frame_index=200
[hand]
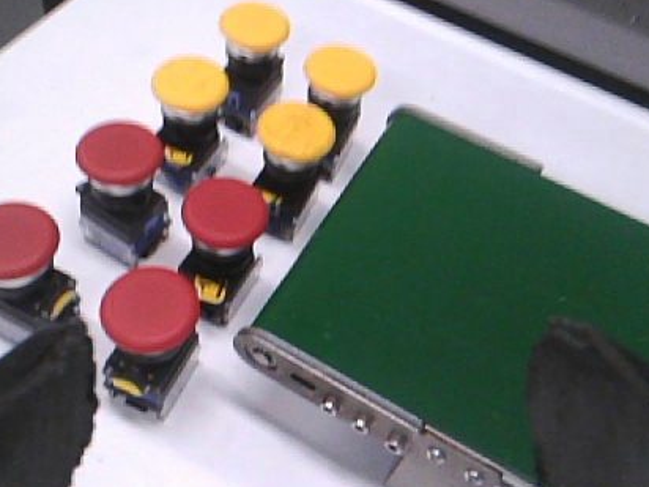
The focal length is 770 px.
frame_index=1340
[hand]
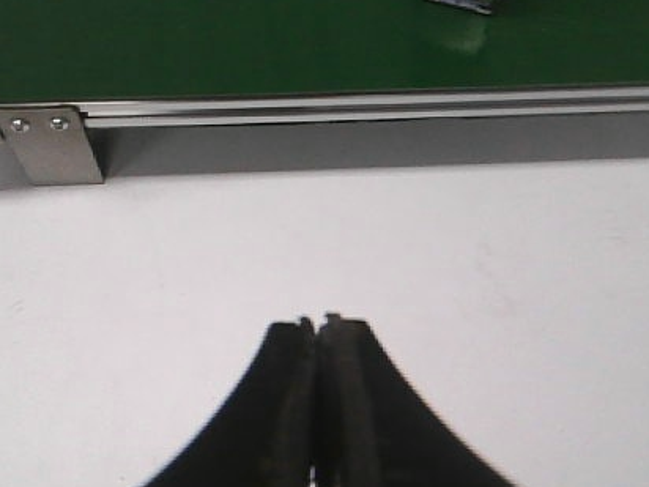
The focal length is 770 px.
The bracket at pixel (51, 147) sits thirty-four centimetres from the camera.
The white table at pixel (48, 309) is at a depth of thirty-five centimetres.
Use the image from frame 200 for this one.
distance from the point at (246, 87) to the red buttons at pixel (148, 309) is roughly seventeen centimetres
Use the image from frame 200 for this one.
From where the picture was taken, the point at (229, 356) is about thirty-eight centimetres away.
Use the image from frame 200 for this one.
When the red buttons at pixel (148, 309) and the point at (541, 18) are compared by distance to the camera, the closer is the red buttons at pixel (148, 309).
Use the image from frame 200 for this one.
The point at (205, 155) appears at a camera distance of forty-one centimetres.
